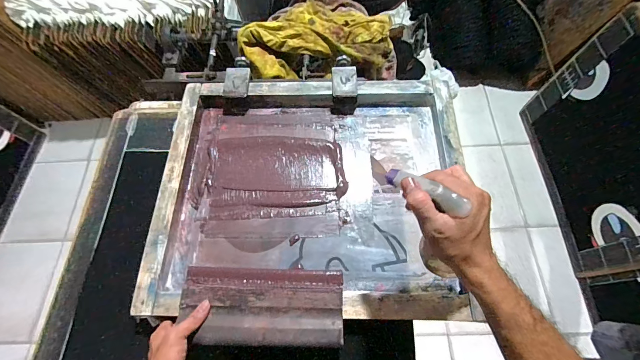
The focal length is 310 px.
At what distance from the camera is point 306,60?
706 mm

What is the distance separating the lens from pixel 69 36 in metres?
1.112

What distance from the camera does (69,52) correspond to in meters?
1.139

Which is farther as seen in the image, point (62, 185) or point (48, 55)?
point (62, 185)

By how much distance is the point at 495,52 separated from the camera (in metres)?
1.543

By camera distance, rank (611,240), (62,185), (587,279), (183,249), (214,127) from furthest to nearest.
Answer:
(62,185) > (587,279) > (611,240) > (214,127) > (183,249)

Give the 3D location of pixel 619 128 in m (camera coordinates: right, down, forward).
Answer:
(1.027, -0.177, 1.070)

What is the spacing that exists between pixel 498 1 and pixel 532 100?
49.1 centimetres

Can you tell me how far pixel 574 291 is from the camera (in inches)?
47.50

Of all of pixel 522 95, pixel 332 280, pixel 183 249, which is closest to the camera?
pixel 332 280

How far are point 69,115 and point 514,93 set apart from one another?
223.3 centimetres

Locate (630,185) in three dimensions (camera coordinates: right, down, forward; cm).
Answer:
(100.8, 1.9, 101.4)

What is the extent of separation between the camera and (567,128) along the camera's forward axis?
4.085 feet

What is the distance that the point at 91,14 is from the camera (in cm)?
111.9

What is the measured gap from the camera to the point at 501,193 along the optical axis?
4.374 ft

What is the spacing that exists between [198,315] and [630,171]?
1340 millimetres

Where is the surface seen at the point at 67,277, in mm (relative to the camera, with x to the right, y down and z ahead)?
(-451, 174, 557)

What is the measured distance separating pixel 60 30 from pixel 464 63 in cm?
180.1

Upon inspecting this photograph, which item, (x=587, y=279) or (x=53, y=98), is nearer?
(x=587, y=279)

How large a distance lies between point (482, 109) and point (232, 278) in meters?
1.479

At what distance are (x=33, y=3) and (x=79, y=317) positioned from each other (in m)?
1.189

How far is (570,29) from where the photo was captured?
4.548ft
